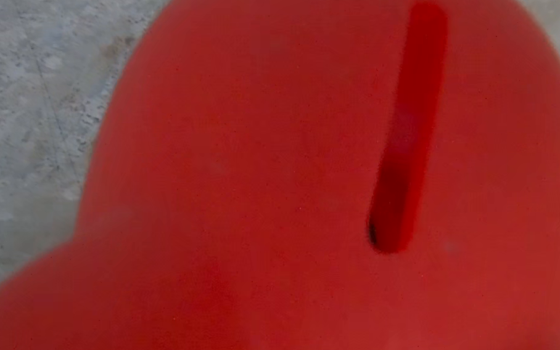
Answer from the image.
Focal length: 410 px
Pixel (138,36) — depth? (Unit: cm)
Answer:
16.8cm
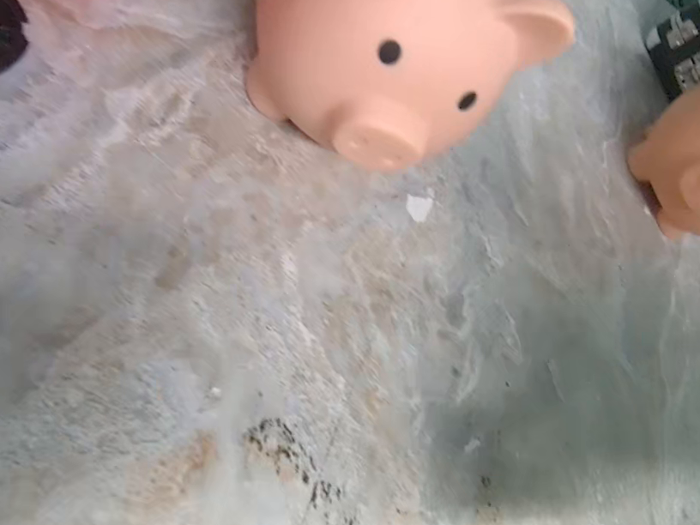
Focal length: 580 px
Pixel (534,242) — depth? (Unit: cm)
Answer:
35.2cm
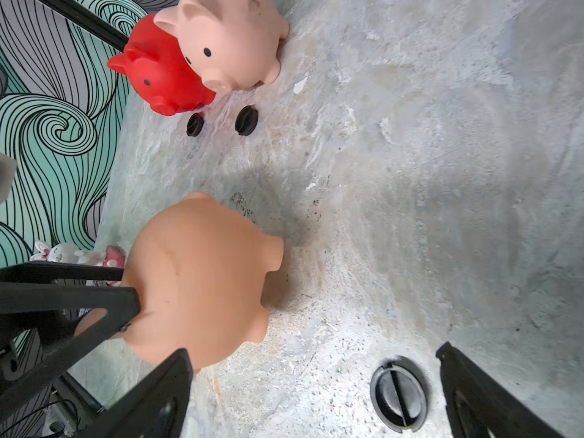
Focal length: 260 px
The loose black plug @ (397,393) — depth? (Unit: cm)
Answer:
16.2cm
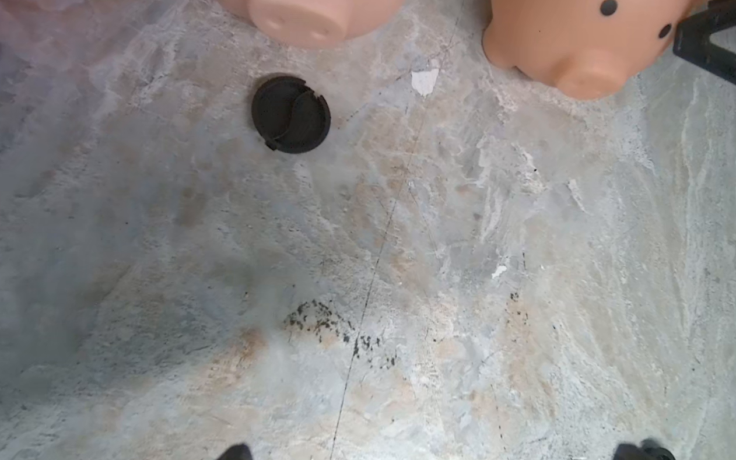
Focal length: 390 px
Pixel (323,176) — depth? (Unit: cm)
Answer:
20.7cm
